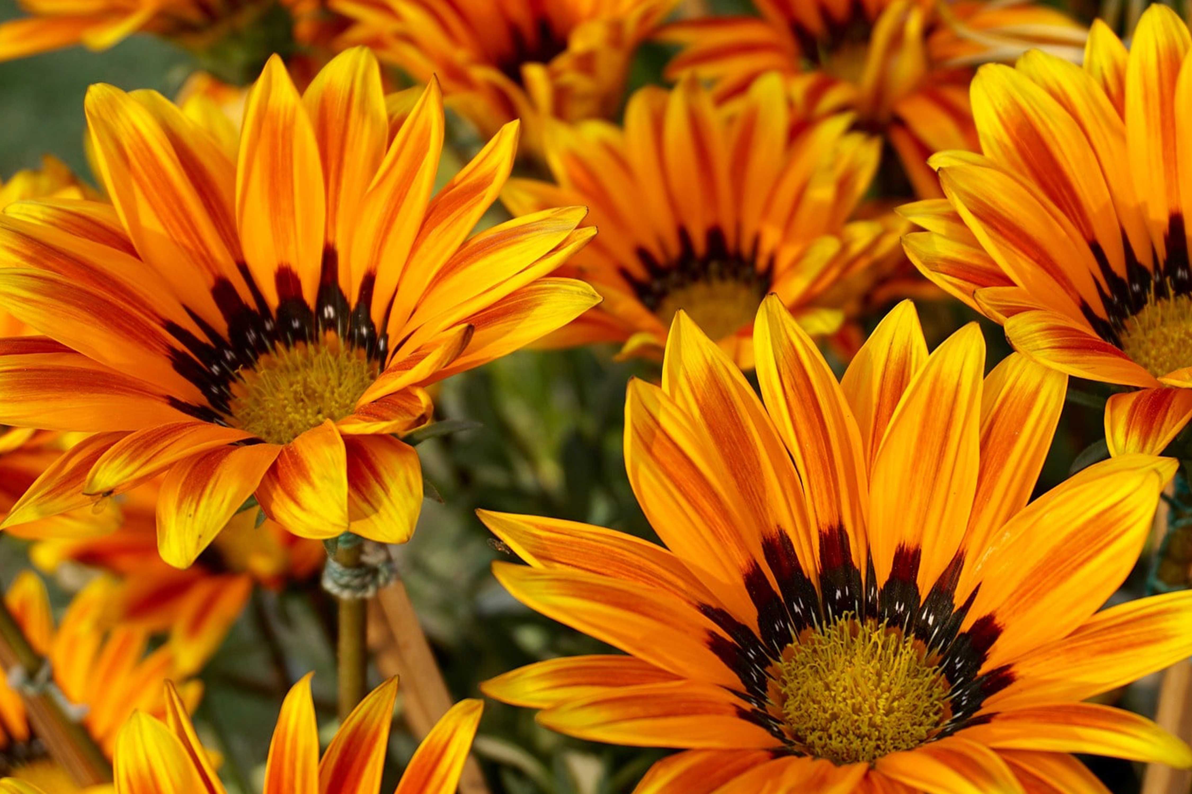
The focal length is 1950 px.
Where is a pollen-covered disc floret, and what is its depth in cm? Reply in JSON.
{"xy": [861, 692], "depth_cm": 23.5}
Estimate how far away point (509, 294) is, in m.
0.23
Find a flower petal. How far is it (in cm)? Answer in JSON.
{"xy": [279, 190], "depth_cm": 24.4}
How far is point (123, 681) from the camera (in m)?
0.29
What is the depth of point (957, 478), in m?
0.22
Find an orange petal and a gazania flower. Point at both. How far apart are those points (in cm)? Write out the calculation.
Orange petal: at (929, 457), depth ≈ 22.1 cm
Gazania flower: at (711, 214), depth ≈ 30.6 cm
Gap in the image plane ≈ 4.1 cm
Depth gap = 30.6 - 22.1 = 8.5 cm
Distance = sqrt(gap in the image plane^2 + depth gap^2) = sqrt(4.1^2 + 8.5^2) = 9.4 cm
